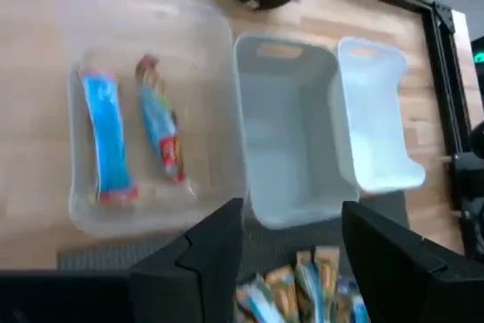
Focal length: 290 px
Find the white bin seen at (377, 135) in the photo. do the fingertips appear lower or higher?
Lower
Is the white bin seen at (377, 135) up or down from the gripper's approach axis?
Down
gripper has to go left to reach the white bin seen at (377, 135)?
Nope
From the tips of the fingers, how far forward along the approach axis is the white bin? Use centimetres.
35.0 centimetres
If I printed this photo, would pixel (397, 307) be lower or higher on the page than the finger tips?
Lower
